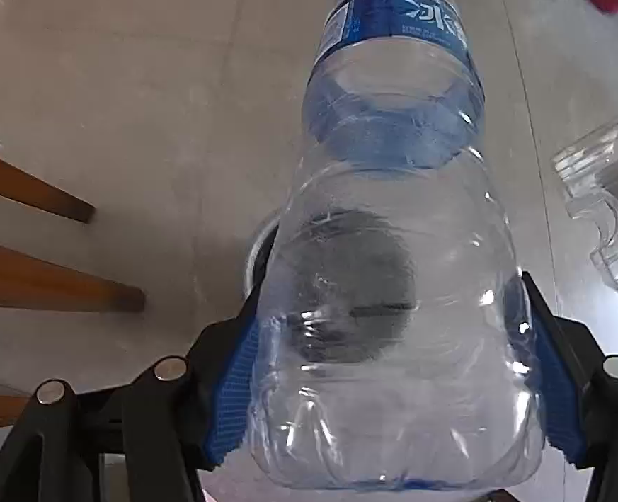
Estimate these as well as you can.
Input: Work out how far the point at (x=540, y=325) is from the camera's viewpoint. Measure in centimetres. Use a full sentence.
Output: The range from the camera to the point at (x=540, y=325) is 8.7 cm.
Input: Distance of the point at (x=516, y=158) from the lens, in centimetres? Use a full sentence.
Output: The point at (x=516, y=158) is at a depth of 100.7 cm.
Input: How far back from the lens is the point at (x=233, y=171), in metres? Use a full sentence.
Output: Relative to the camera, the point at (x=233, y=171) sits at a depth of 0.877 m.
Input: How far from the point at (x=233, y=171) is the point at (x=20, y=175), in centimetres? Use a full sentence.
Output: The point at (x=233, y=171) lies at a distance from the point at (x=20, y=175) of about 45.0 cm.
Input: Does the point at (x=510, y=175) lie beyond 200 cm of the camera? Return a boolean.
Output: false
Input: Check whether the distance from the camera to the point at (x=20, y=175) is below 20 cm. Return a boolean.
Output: false
